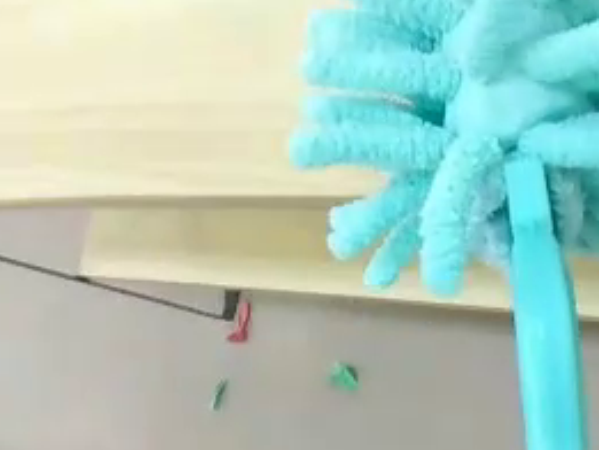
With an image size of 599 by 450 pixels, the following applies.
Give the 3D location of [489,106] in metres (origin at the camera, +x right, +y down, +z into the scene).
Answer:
(0.029, -0.019, 0.124)

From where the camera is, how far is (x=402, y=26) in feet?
0.44

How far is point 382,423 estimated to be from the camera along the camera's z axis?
22.29 inches

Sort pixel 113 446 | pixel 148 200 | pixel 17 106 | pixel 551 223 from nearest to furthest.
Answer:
pixel 551 223 → pixel 148 200 → pixel 17 106 → pixel 113 446

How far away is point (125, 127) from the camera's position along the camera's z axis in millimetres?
273

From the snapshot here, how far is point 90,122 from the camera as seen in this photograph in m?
0.28

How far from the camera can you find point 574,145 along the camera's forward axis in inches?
4.74

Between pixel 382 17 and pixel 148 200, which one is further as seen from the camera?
pixel 148 200

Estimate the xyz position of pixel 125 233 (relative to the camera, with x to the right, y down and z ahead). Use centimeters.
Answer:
(-11.2, 0.3, 52.2)

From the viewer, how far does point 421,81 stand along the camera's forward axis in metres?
0.13

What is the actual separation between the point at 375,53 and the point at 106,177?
160 mm

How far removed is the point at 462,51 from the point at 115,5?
202mm

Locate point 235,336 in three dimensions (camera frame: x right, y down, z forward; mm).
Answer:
(-52, 88, 659)

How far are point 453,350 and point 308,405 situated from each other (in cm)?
12.2

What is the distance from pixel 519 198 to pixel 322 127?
3.5cm

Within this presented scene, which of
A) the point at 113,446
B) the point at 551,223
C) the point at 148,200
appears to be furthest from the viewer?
the point at 113,446

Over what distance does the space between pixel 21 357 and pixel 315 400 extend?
360mm

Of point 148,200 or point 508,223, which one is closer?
point 508,223

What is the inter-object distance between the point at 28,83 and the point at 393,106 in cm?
22.1

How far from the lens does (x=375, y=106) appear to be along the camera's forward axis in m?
0.14

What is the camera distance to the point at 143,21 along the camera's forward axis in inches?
11.16

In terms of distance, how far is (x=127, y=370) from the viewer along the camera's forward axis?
0.72 meters
